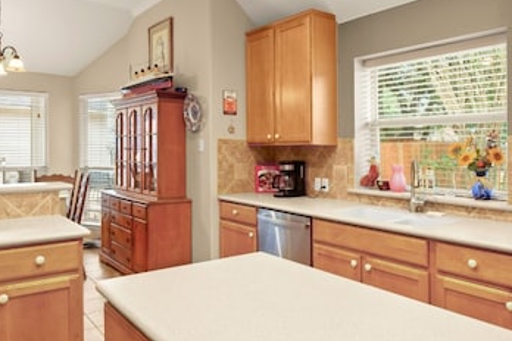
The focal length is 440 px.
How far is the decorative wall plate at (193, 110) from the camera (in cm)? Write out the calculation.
Opposite edges: (191, 92), (194, 132)
True span: about 39.4 cm
Apparent span = sqrt((194 - 191)^2 + (132 - 92)^2) = 40 px
Distance = focal length * true span / apparent span = 440 * 39.4 / 40 = 433.4 cm
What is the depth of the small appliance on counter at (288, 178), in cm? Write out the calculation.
Opposite edges: (291, 160), (291, 197)
True span: about 33.9 cm
Apparent span = 197 - 160 = 37 px
Distance = focal length * true span / apparent span = 440 * 33.9 / 37 = 403.1 cm
